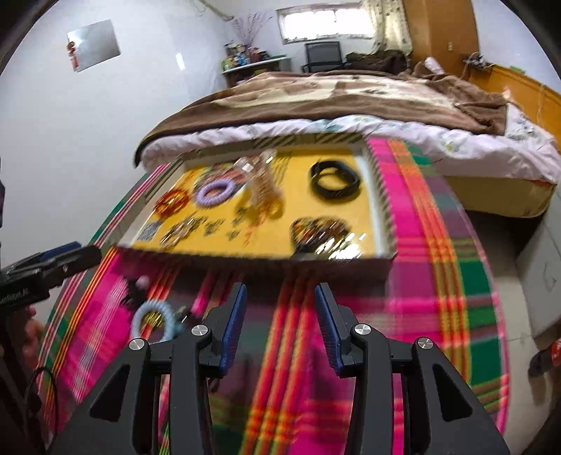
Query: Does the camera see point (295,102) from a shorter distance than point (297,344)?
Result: no
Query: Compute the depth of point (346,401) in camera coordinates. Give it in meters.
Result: 0.10 meters
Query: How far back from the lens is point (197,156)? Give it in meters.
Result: 0.37 meters
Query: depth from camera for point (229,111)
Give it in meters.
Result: 0.78 meters
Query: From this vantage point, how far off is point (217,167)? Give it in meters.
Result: 0.35 meters
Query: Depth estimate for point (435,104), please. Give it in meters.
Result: 0.65 meters
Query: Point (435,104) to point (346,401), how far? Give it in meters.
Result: 1.11 meters
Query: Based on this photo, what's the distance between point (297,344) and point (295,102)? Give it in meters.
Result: 0.86 meters
